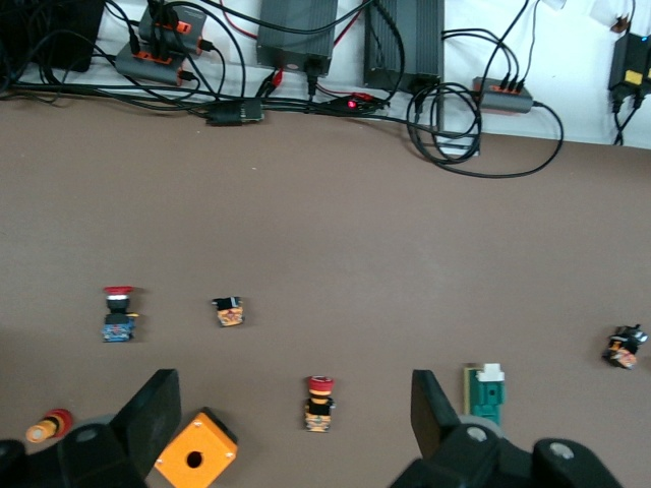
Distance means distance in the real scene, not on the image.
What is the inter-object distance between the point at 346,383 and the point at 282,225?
266 millimetres

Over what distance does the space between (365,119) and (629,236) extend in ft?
1.710

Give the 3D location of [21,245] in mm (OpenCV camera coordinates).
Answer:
(-448, -4, 570)

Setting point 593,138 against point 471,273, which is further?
point 593,138

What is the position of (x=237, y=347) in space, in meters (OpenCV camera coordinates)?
(-0.137, 0.149, 0.593)

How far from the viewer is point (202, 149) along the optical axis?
2.040ft

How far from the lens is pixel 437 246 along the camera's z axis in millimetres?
656

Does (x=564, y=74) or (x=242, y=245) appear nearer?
(x=242, y=245)

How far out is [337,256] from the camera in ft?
2.070

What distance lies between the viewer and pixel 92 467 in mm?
93

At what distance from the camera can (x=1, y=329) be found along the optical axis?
55.3 cm

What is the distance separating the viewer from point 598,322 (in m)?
0.677

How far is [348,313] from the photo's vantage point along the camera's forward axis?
0.621 m

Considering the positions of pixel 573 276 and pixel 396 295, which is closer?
pixel 396 295

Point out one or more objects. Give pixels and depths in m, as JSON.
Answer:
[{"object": "orange box", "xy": [195, 458], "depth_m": 0.514}, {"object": "load switch", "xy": [486, 391], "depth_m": 0.590}]

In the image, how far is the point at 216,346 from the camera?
1.932ft

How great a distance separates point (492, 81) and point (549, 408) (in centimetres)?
56.5

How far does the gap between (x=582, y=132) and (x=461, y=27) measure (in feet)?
0.977
